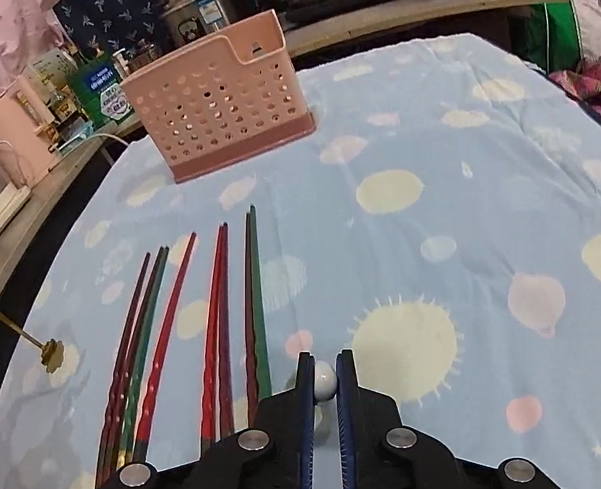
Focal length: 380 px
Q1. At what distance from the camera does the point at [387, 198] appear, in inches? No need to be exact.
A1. Roughly 11 in.

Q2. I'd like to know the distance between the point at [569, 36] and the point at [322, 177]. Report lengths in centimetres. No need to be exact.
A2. Roughly 81 cm.

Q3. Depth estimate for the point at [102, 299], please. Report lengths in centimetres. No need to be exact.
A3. Roughly 34 cm.

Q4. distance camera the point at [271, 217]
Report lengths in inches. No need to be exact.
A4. Roughly 13 in.

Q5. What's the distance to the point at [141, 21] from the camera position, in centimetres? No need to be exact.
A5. Roughly 113 cm.

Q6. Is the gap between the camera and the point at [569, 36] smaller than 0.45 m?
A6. No.

